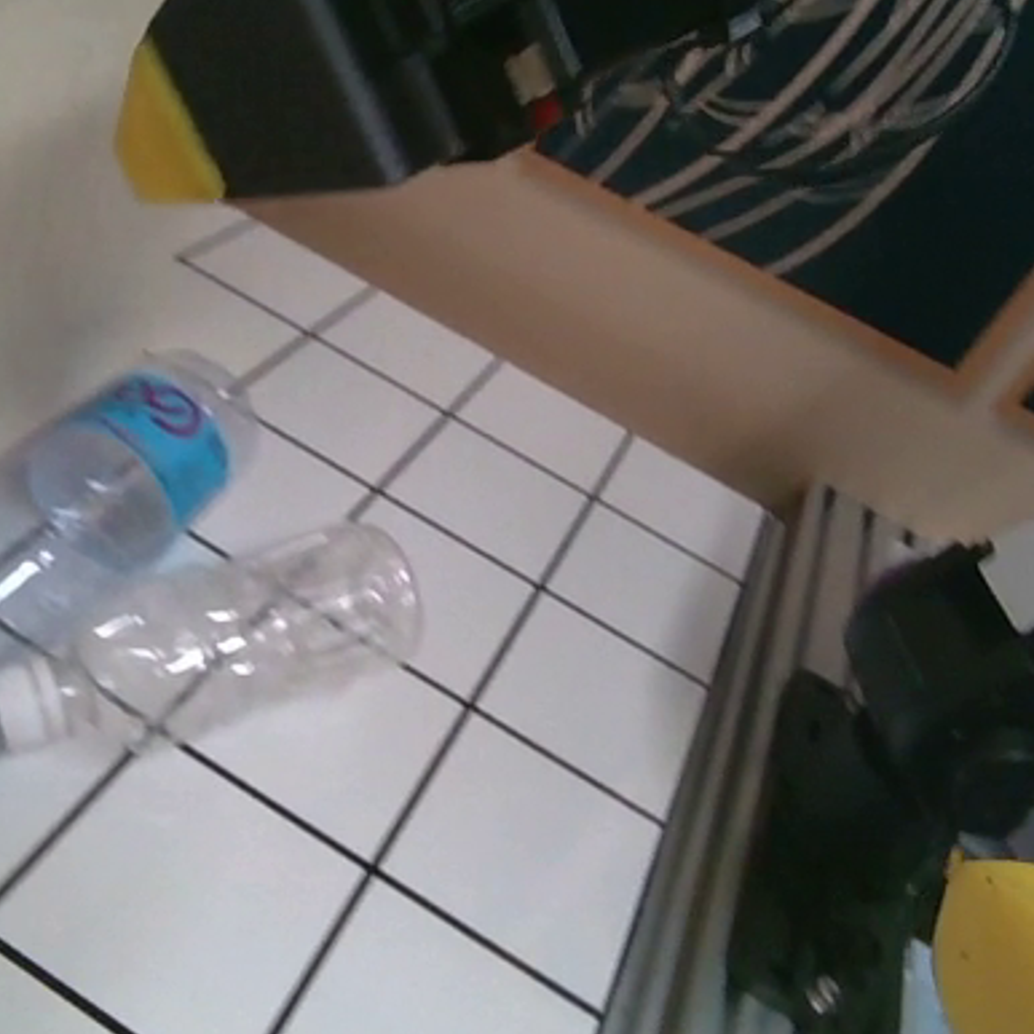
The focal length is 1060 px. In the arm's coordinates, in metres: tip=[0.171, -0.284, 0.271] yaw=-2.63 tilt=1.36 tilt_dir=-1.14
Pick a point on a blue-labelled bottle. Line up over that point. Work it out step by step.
Blue-labelled bottle: pixel (81, 507)
Going straight down, the gripper lands: below the picture
Gap right in the picture ~ -0.065 m
Gap up in the picture ~ 0.272 m
Picture right, in the arm's axes = (cos(yaw), sin(yaw)) = (cos(-2.63), sin(-2.63)) = (-0.872, -0.490)
Picture up, in the arm's axes = (-sin(yaw), cos(yaw)) = (0.490, -0.872)
Move = gap right * picture right + gap up * picture up = -0.065 * (-0.872, -0.490) + 0.272 * (0.490, -0.872) = (0.190, -0.205) m
Goal = tip + move = (0.171, -0.284) + (0.190, -0.205) = (0.361, -0.489) m
Distance to move = sqrt(0.190**2 + (-0.205)**2) = 0.280 m
Already lined up (within 0.02 m)? 0.280 >= 0.02, so no
